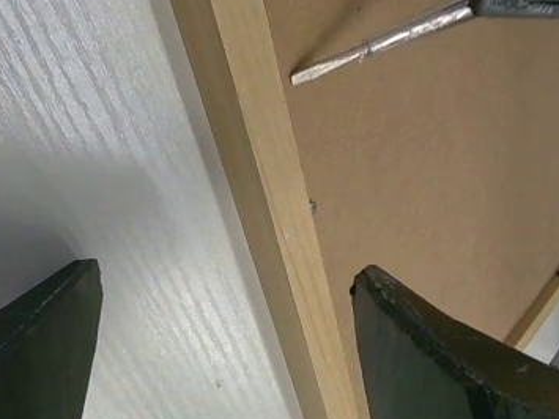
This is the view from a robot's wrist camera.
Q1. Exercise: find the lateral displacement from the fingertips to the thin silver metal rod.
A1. 65 mm right

